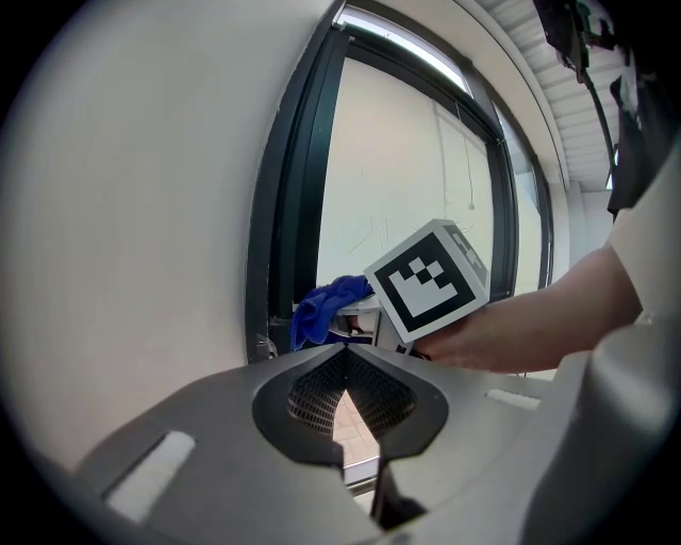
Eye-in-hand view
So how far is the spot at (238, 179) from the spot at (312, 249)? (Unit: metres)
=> Roughly 0.139 m
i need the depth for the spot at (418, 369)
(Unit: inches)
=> Roughly 2.6 in
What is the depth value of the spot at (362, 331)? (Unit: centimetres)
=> Roughly 16.1 cm
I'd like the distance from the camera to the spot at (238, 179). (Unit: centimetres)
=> Roughly 16.9 cm
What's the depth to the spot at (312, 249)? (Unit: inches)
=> Roughly 9.1 in
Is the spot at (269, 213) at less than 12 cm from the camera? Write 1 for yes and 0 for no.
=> 0
